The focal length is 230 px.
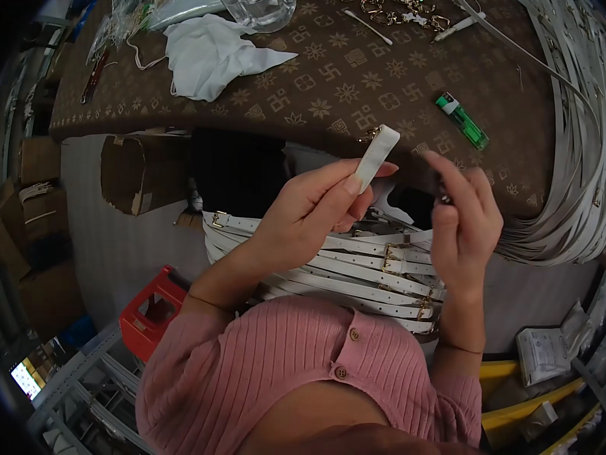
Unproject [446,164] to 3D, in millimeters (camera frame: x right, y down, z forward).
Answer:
(100, -45, 136)

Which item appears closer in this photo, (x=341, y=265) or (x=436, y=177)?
(x=436, y=177)

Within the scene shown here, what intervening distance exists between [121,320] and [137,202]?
60.1 cm

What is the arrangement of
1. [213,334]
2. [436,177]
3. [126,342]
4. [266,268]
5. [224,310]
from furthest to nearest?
1. [126,342]
2. [224,310]
3. [213,334]
4. [266,268]
5. [436,177]

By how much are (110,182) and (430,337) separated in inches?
45.10

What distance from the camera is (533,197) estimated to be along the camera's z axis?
7.56 inches

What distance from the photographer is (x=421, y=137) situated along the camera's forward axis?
213 mm

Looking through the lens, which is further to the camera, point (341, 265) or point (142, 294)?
point (142, 294)

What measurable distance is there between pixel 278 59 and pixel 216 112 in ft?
0.31

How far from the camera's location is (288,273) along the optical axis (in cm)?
31.1

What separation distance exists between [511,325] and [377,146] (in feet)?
5.98

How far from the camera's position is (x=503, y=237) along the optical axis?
313 millimetres

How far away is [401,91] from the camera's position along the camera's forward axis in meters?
0.21

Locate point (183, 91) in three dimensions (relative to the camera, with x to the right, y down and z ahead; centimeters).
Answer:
(-15.1, -16.5, 22.2)

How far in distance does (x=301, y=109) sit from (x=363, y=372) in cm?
27.5

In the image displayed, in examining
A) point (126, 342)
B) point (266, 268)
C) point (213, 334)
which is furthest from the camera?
point (126, 342)

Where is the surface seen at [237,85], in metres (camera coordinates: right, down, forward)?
(-0.080, -0.165, 0.229)

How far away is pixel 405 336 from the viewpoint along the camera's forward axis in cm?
22.1

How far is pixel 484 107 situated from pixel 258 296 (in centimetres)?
40.2

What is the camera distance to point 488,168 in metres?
0.20

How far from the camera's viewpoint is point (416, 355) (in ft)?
0.67

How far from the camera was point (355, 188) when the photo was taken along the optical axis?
0.17 meters

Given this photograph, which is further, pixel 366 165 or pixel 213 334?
pixel 213 334
